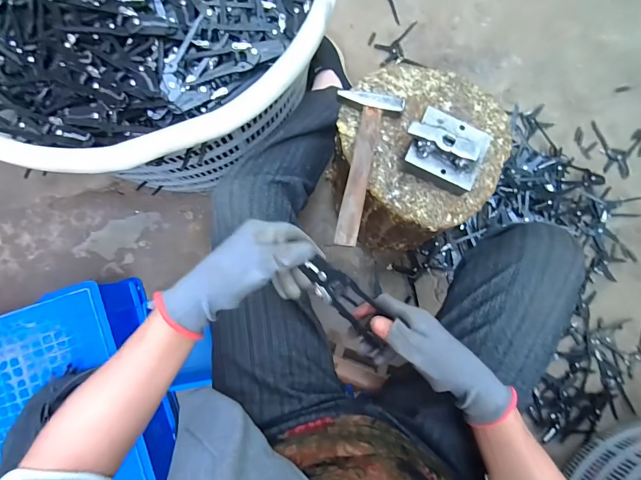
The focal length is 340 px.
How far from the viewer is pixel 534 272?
36.8 cm

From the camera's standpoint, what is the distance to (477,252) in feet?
1.411

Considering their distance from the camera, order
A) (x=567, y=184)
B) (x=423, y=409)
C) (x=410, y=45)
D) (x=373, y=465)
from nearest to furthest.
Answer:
(x=373, y=465) → (x=423, y=409) → (x=567, y=184) → (x=410, y=45)

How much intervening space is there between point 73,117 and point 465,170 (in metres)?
0.513

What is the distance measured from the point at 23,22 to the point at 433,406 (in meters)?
0.802

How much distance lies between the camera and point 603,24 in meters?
0.851

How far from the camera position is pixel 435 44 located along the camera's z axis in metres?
0.838

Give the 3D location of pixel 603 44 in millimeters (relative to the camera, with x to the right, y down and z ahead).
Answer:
(698, -480, 815)

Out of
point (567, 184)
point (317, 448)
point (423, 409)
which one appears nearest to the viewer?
point (317, 448)

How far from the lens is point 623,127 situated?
0.771 metres

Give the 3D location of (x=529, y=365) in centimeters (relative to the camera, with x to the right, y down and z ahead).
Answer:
(23.8, 14.3, 36.8)

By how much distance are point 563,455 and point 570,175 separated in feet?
2.028

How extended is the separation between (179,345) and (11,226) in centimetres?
76.2

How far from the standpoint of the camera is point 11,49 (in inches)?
20.59

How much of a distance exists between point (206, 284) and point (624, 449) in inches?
32.89

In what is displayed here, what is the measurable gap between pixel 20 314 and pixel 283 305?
53.6 cm

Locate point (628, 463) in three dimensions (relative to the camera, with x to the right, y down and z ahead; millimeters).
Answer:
(565, 411, 578)

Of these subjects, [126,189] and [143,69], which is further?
[126,189]

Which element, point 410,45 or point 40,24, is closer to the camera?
point 40,24

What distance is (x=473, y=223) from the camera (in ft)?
2.421

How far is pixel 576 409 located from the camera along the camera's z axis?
2.292ft

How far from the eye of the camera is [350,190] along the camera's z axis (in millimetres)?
437

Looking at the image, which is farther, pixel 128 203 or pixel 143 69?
pixel 128 203
